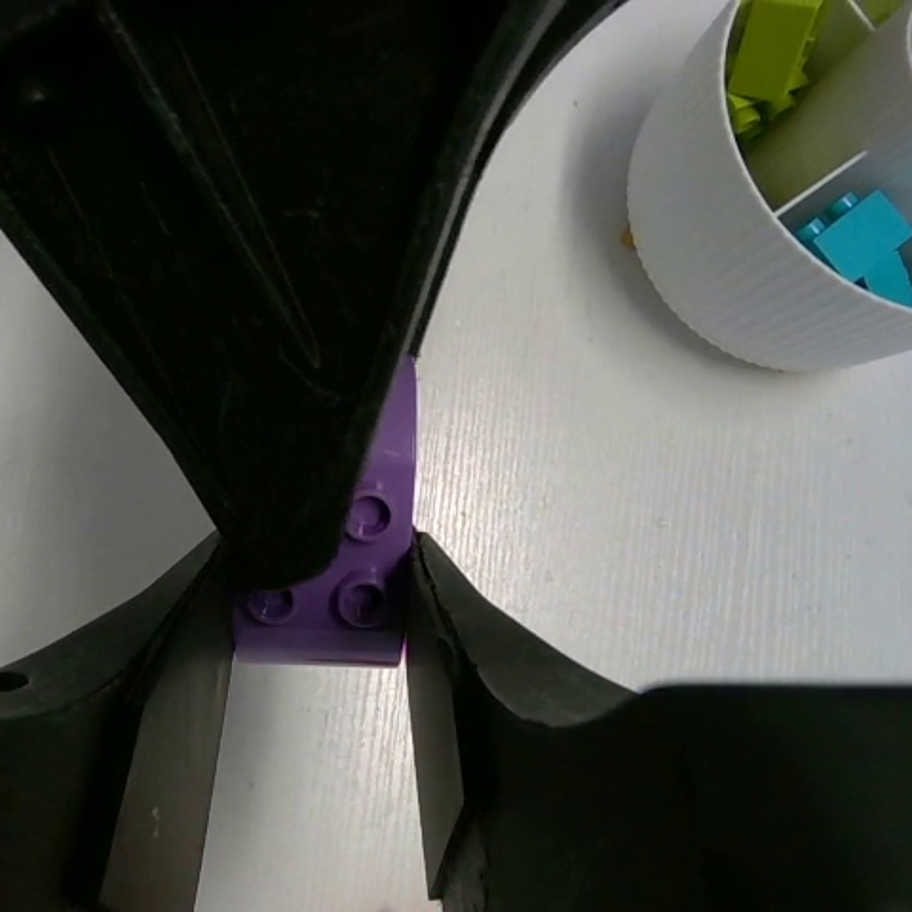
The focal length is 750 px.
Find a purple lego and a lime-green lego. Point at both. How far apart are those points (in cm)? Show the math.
Purple lego: at (339, 618), depth ≈ 13.2 cm
Lime-green lego: at (778, 33), depth ≈ 24.2 cm
Difference in the image plane ≈ 22.1 cm
Depth difference = 24.2 - 13.2 = 11.0 cm
Total distance = √(difference in the image plane² + depth difference²) = √(22.1² + 11.0²) = 24.7 cm
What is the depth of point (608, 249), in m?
0.331
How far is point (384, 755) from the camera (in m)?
0.292
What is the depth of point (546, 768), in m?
0.047
